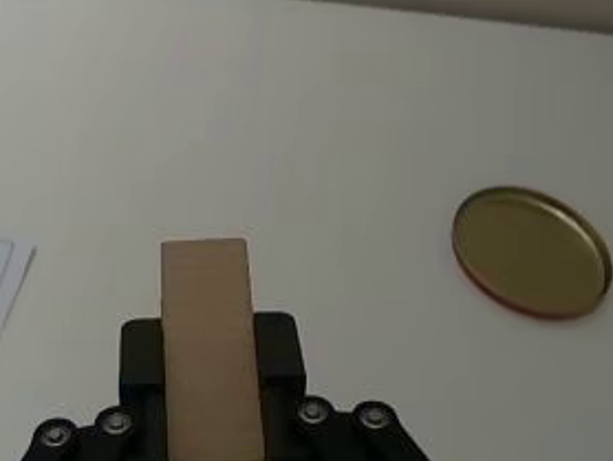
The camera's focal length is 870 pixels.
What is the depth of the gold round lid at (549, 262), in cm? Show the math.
Actual size ≈ 6.6 cm
Opposite edges: (457, 216), (607, 291)
Apparent size = √((607 - 457)² + (291 - 216)²) = 168 px
Distance = focal length × actual size / apparent size = 870 × 6.6 / 168 = 34.2 cm
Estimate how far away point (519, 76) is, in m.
0.450
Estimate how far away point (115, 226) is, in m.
0.352
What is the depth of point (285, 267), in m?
0.349
